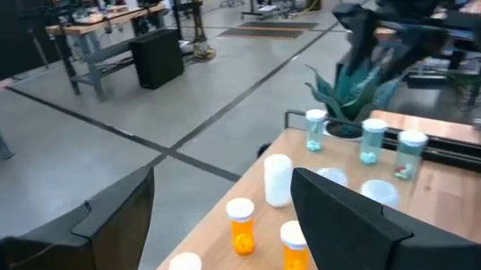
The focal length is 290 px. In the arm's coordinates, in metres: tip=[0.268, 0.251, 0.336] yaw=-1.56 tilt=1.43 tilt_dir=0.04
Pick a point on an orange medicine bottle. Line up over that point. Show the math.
Orange medicine bottle: pixel (185, 265)
Going straight down, the gripper lands: below the picture
Error right in the picture ≈ -0.045 m
Error up in the picture ≈ 0.069 m
Picture right, in the arm's axes = (cos(yaw), sin(yaw)) = (cos(-1.56), sin(-1.56)) = (0.011, -1.000)
Picture up, in the arm's axes = (-sin(yaw), cos(yaw)) = (1.000, 0.011)
Move = error right · picture right + error up · picture up = -0.045 · (0.011, -1.000) + 0.069 · (1.000, 0.011) = (0.069, 0.046) m
Target = tip + move = (0.268, 0.251) + (0.069, 0.046) = (0.337, 0.297) m
Distance to move = √(0.069² + 0.046²) = 0.083 m
Lined up before the move (within 0.02 m)? 0.083 ≥ 0.02, so no
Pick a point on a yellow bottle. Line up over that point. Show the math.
Yellow bottle: pixel (239, 206)
Going straight down, the gripper lands: below the picture
Error right in the picture ≈ 0.005 m
Error up in the picture ≈ 0.132 m
Picture right, in the arm's axes = (cos(yaw), sin(yaw)) = (cos(-1.56), sin(-1.56)) = (0.011, -1.000)
Picture up, in the arm's axes = (-sin(yaw), cos(yaw)) = (1.000, 0.011)
Move = error right · picture right + error up · picture up = 0.005 · (0.011, -1.000) + 0.132 · (1.000, 0.011) = (0.132, -0.004) m
Target = tip + move = (0.268, 0.251) + (0.132, -0.004) = (0.400, 0.247) m
Distance to move = √(0.132² + (-0.004)²) = 0.132 m
Lined up before the move (within 0.02 m)? 0.132 ≥ 0.02, so no
